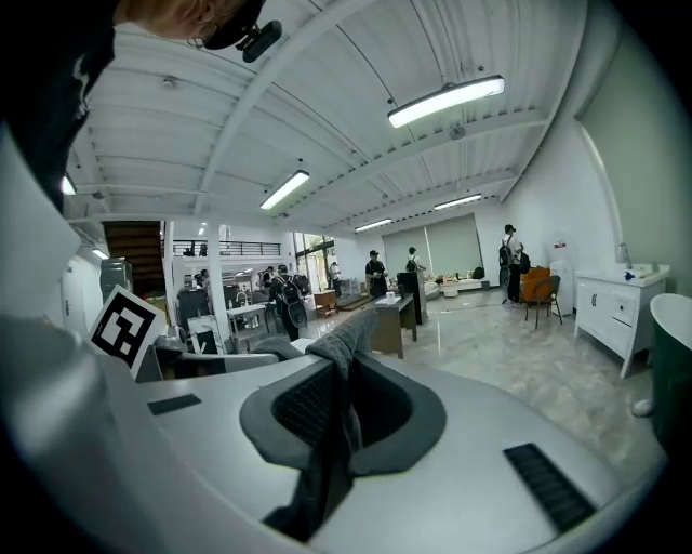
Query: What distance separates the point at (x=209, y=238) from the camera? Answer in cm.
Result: 269.9 cm
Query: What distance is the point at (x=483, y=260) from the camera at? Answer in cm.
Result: 422.8 cm
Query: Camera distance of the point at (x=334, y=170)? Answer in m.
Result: 2.506 m
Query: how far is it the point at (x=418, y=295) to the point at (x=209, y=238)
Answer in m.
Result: 4.272 m
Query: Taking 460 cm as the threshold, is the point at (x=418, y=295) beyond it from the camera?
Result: no
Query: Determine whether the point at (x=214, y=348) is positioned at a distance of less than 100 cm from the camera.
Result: no
